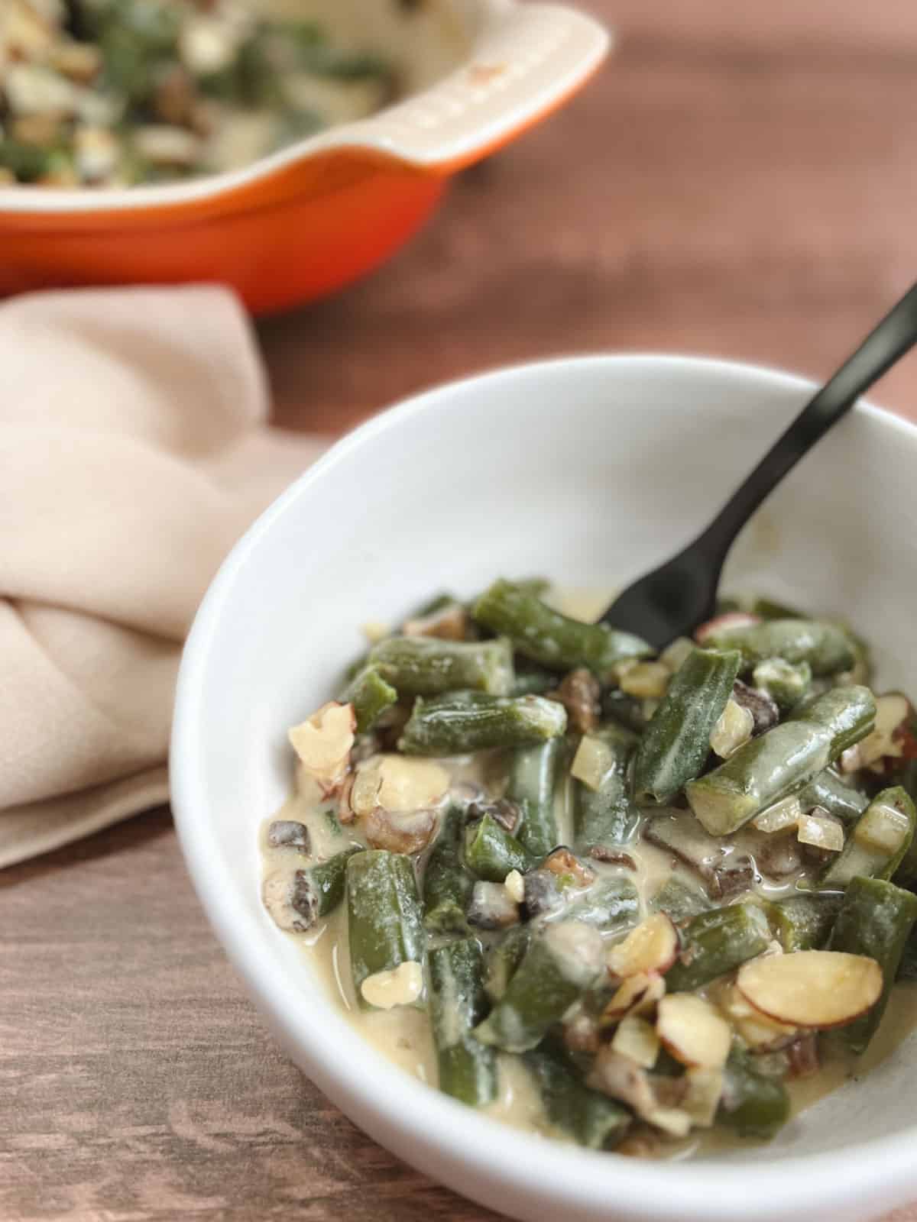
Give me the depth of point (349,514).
308 mm
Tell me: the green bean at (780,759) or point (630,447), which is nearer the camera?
the green bean at (780,759)
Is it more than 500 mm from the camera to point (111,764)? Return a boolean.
false
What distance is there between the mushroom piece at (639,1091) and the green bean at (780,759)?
56 mm
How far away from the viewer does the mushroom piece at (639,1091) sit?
245 mm
